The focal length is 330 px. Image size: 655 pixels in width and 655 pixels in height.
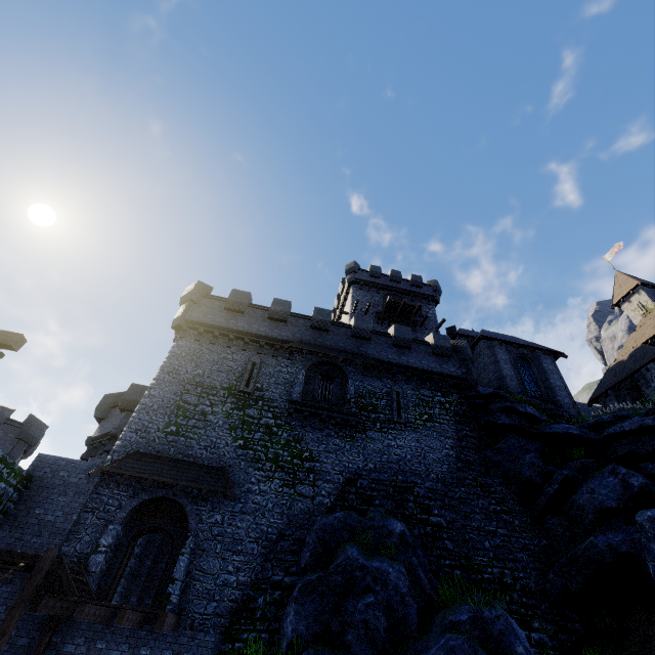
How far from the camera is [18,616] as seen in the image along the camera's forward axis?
9.26 m

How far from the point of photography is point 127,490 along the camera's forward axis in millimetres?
14633

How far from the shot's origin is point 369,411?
1983 cm

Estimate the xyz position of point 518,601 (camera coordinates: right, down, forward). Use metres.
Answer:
(8.00, 11.48, 13.73)

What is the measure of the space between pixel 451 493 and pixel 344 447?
6.00 m

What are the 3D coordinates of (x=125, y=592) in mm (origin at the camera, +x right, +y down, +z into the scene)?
(-10155, 13291, 16453)

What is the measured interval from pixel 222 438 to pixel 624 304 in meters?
49.3

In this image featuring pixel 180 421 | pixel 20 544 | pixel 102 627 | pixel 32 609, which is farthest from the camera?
pixel 180 421

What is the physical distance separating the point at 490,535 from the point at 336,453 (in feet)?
27.2

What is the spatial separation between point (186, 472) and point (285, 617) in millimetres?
7282

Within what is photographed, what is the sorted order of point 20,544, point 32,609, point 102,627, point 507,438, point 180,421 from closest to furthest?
point 32,609, point 102,627, point 20,544, point 180,421, point 507,438

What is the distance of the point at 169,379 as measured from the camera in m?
18.7

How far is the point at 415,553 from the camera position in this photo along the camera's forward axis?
13609 mm

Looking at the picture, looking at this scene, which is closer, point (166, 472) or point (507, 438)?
point (166, 472)

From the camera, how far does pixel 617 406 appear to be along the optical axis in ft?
70.9

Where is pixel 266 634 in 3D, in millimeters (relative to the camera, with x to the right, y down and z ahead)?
(-2151, 10829, 11570)

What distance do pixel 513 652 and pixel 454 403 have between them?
41.5 feet

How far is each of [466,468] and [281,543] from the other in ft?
35.2

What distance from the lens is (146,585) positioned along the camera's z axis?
1698 centimetres

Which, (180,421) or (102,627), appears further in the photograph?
(180,421)

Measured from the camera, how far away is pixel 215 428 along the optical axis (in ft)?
56.7

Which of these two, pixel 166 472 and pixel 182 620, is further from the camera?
pixel 166 472

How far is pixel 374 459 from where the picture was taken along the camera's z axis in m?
17.9
